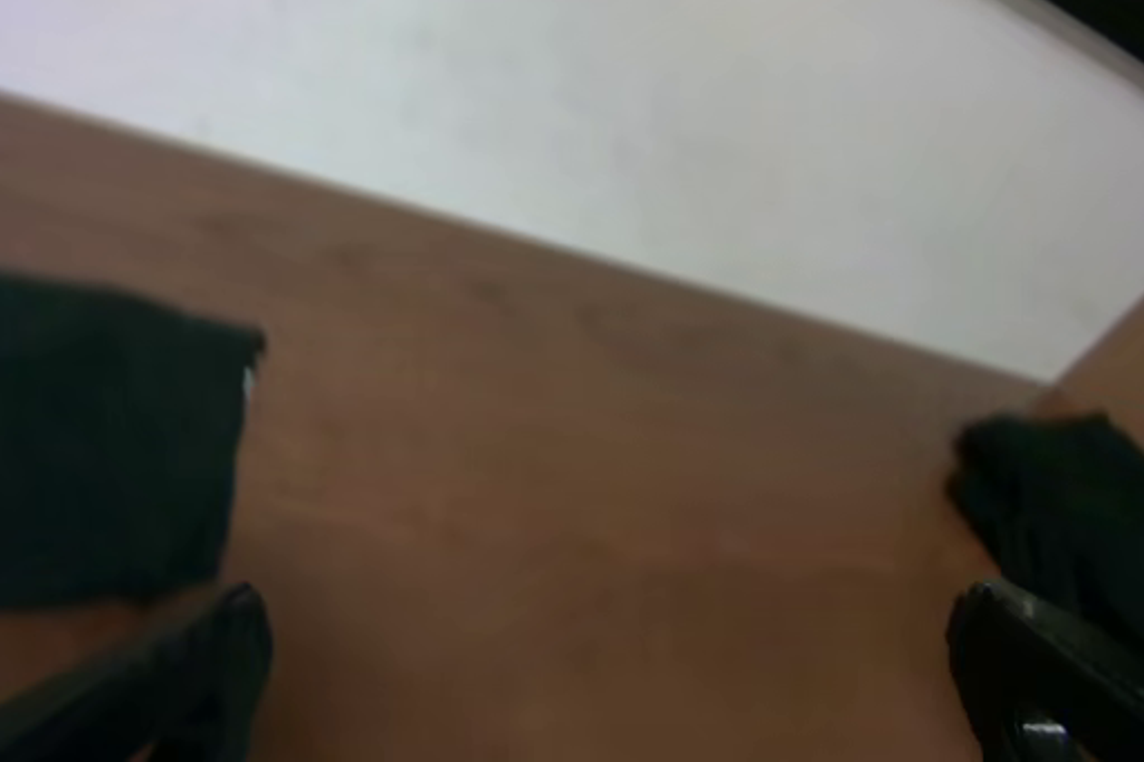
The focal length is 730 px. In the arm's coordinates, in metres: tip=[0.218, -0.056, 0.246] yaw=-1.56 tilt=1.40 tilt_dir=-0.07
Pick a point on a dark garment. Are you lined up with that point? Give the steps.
Dark garment: at (68, 389)
Going straight down, the gripper lands: below the picture
Error right in the picture ≈ -0.177 m
Error up in the picture ≈ 0.210 m
Picture right, in the arm's axes = (cos(yaw), sin(yaw)) = (cos(-1.56), sin(-1.56)) = (0.011, -1.000)
Picture up, in the arm's axes = (-sin(yaw), cos(yaw)) = (1.000, 0.011)
Move = error right * picture right + error up * picture up = -0.177 * (0.011, -1.000) + 0.210 * (1.000, 0.011) = (0.208, 0.179) m
Goal = tip + move = (0.218, -0.056) + (0.208, 0.179) = (0.426, 0.123) m
Distance to move = sqrt(0.208^2 + 0.179^2) = 0.274 m
Lined up (within 0.02 m)? 0.274 >= 0.02, so no
